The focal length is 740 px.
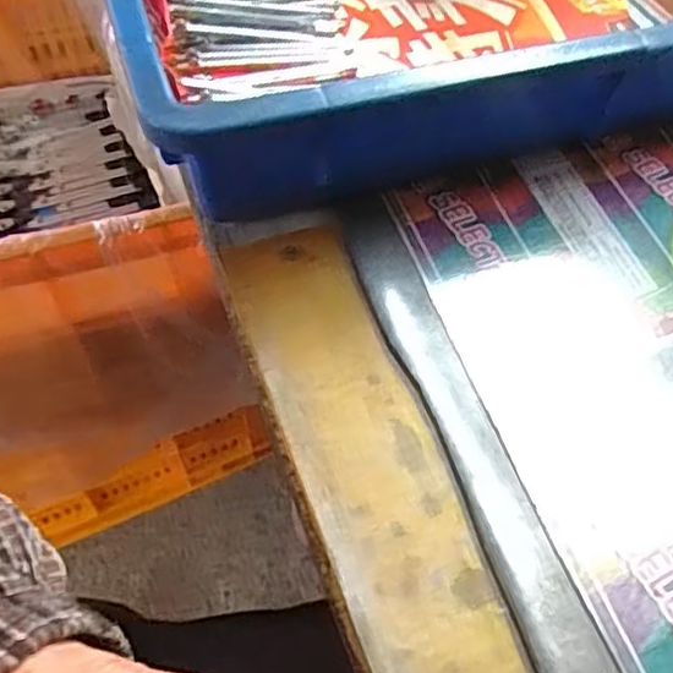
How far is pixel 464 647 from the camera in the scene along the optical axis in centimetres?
25.0

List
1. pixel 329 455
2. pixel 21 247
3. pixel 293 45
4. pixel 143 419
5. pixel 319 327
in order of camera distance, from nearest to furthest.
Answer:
pixel 329 455 < pixel 319 327 < pixel 293 45 < pixel 21 247 < pixel 143 419

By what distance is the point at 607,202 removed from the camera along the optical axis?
1.185 feet

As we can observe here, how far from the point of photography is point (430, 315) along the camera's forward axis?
32.0 cm

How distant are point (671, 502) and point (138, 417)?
1.628 ft

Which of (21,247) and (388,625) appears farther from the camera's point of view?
(21,247)

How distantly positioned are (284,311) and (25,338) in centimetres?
32.2

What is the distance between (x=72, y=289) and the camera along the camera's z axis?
53.7cm

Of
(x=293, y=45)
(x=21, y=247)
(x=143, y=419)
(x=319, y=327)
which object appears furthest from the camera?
(x=143, y=419)

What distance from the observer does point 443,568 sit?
0.264m

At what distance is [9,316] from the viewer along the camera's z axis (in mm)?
538

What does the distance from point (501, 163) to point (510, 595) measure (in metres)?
0.210

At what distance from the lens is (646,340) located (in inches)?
12.51

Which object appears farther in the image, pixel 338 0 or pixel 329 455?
pixel 338 0

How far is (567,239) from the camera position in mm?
347

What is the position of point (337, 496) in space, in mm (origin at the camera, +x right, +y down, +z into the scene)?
(1, 59, 277)

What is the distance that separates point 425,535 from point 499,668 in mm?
50

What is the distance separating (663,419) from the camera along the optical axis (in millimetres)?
299

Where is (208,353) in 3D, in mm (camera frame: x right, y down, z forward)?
(-106, 13, 630)

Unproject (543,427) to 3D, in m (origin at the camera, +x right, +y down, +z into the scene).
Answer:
(0.084, 0.037, 0.295)

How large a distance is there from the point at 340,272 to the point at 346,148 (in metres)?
0.055

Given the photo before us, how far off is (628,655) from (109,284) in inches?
16.59
